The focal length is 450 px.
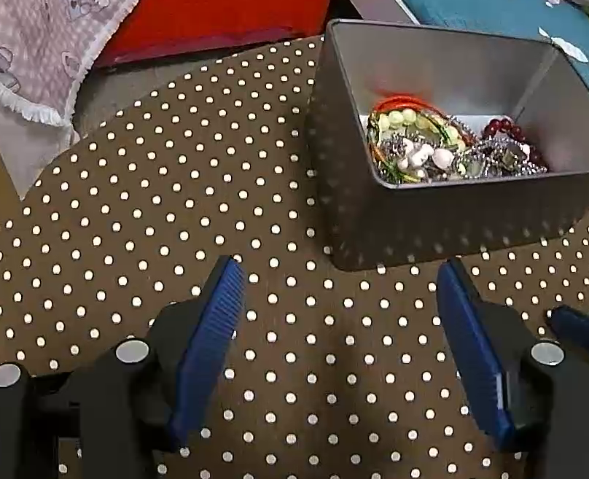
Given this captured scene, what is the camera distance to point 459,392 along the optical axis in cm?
18.1

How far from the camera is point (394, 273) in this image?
0.206m

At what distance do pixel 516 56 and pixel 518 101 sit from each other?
42 millimetres

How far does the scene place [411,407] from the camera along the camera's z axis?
17.6 cm

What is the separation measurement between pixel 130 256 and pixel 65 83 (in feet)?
2.623

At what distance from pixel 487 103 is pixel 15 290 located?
0.918ft

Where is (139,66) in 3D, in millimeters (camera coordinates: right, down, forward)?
(-459, -478, 1173)

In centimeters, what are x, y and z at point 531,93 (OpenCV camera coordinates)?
(14.6, -8.6, 23.9)

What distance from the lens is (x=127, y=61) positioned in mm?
1097

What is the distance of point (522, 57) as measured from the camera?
0.216 metres

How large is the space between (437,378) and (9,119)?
0.725 meters

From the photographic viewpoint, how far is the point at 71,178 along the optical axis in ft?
0.673

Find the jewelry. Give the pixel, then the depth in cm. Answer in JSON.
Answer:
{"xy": [442, 142], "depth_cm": 23.6}

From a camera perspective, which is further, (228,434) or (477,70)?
(477,70)

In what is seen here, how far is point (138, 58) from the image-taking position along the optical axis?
1105 mm

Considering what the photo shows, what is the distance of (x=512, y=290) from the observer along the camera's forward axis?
0.208 metres

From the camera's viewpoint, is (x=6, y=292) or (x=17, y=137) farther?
(x=17, y=137)

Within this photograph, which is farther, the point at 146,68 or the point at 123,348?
the point at 146,68
